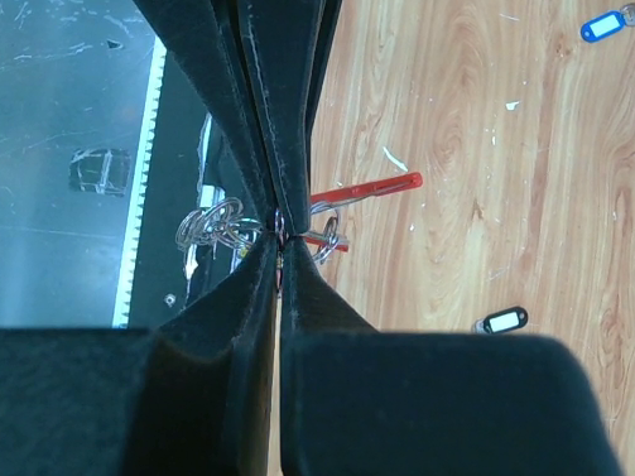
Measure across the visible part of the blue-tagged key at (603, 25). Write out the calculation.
True size ~ 5.0 cm
Edge pixels: (582, 36), (623, 16)
Size in pixels = sqrt((623 - 582)**2 + (36 - 16)**2) = 46 px
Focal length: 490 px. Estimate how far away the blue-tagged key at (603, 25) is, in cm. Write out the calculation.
Depth = focal length * true size / size in pixels = 490 * 5.0 / 46 = 53.3 cm
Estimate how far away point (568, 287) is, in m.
0.511
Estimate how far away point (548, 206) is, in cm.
51.2
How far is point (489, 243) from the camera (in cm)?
50.8
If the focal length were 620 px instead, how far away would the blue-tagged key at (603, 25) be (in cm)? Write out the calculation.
Depth = focal length * true size / size in pixels = 620 * 5.0 / 46 = 67.4 cm
